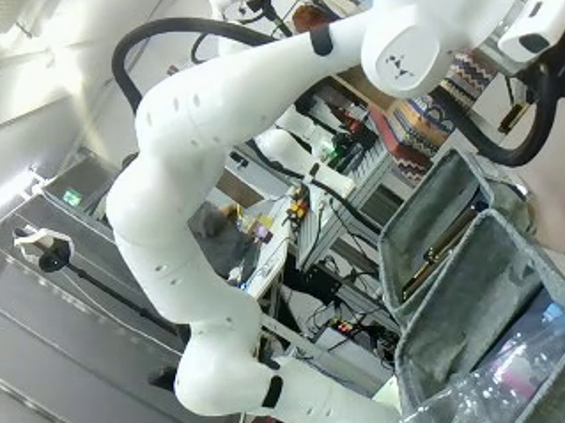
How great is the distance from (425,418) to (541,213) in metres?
0.351

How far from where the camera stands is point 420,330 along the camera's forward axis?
2.450 feet

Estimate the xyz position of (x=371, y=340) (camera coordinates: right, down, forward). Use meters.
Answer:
(0.373, 0.550, 2.679)

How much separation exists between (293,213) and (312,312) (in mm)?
450

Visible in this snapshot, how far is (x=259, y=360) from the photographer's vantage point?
1071 mm

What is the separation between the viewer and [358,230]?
7.447 feet

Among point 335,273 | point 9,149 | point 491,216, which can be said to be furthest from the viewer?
point 9,149

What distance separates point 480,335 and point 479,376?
0.232ft

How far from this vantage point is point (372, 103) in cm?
267.6

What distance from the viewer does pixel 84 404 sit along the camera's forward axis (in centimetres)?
412.6

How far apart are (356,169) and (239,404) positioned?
1.555 meters

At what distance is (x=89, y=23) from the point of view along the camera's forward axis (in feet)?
13.335

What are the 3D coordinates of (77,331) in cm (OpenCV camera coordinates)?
(-154.0, 84.9, 454.8)

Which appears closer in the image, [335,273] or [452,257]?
[452,257]

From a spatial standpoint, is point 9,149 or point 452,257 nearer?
point 452,257

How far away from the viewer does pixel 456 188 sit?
3.480ft

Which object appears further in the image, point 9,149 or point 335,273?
point 9,149

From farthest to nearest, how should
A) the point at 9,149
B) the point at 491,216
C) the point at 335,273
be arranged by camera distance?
the point at 9,149, the point at 335,273, the point at 491,216

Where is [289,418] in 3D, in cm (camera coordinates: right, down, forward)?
(0.7, 35.6, 107.0)

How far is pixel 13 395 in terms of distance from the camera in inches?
147.64

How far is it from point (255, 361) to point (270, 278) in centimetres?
140.9

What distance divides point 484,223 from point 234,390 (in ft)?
1.754

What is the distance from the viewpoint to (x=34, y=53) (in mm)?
3509
